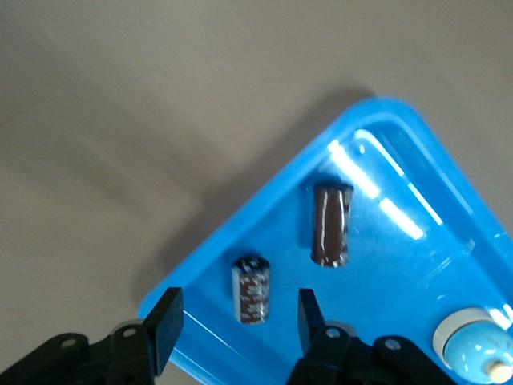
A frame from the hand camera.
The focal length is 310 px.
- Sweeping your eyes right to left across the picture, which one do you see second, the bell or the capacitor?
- the capacitor
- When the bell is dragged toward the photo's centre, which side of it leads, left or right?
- left
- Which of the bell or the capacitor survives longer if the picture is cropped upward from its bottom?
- the capacitor
